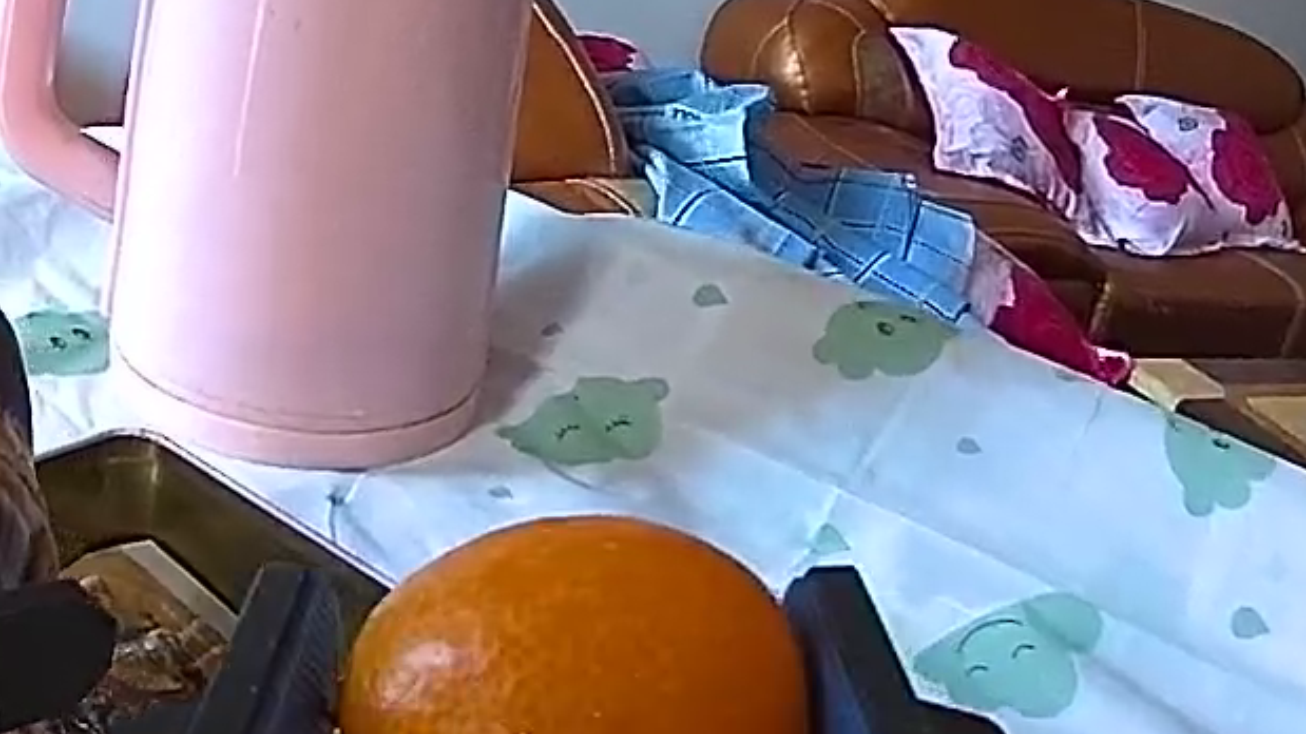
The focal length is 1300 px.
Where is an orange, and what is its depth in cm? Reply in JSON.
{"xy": [574, 703], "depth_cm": 9.5}
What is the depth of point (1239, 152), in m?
2.822
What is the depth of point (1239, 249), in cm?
266.8
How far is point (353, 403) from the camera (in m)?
0.423
